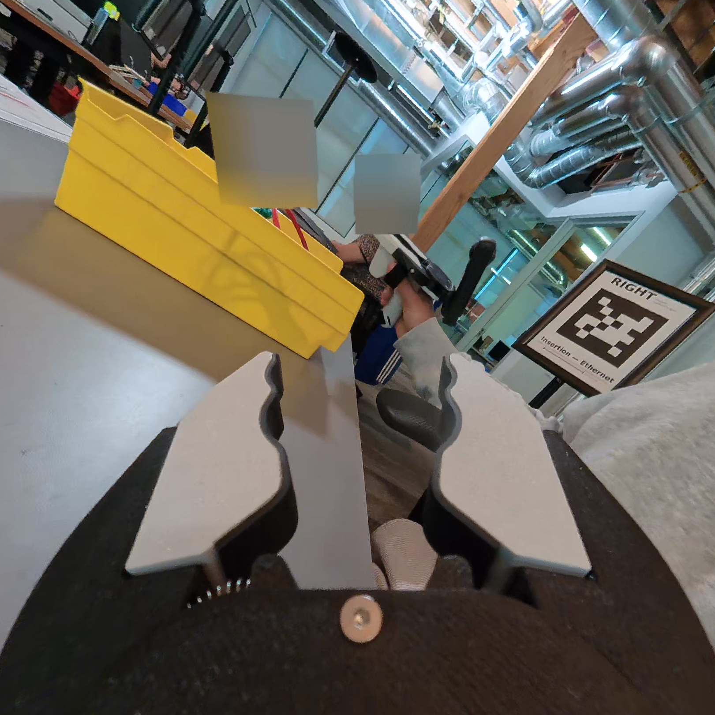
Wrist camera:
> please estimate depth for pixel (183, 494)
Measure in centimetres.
approx. 7.2 cm
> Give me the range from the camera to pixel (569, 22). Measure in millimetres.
approx. 2586 mm
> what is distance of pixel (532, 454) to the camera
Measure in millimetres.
approx. 79 mm
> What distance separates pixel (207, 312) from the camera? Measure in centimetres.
approx. 34.9 cm
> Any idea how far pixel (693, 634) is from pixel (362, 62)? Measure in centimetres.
approx. 361.4 cm
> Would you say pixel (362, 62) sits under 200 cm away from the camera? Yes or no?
no
